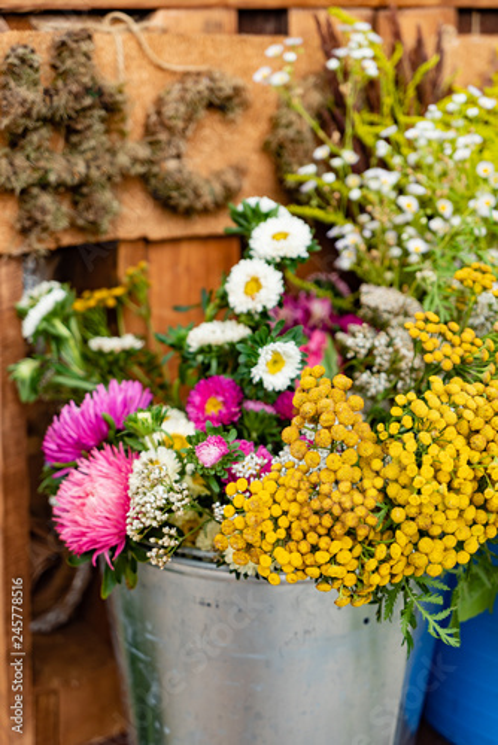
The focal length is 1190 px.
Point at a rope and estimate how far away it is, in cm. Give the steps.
Location: (118, 40)
Edges: (33, 18), (209, 69)
Apparent span = sqrt((209 - 33)^2 + (69 - 18)^2) = 183 px
Actual span: about 18.5 cm
Distance = focal length * actual span / apparent span = 1190 * 18.5 / 183 = 120.3 cm
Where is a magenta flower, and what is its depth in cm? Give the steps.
Location: (96, 502)
Edges: (81, 555), (111, 446)
Apparent span = sqrt((111 - 81)^2 + (555 - 446)^2) = 113 px
Actual span: about 9.7 cm
Distance = focal length * actual span / apparent span = 1190 * 9.7 / 113 = 102.2 cm
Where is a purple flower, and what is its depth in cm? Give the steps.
Location: (91, 419)
Edges: (45, 453), (140, 385)
Apparent span = sqrt((140 - 45)^2 + (453 - 385)^2) = 117 px
Actual span: about 10.8 cm
Distance = focal length * actual span / apparent span = 1190 * 10.8 / 117 = 109.8 cm
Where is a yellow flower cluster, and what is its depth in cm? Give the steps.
Location: (99, 298)
Edges: (73, 306), (125, 291)
Apparent span = sqrt((125 - 73)^2 + (306 - 291)^2) = 54 px
Actual span: about 5.7 cm
Distance = focal length * actual span / apparent span = 1190 * 5.7 / 54 = 125.6 cm
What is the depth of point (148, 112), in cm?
123.3
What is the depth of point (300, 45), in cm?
131.1
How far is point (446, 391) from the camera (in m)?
0.947
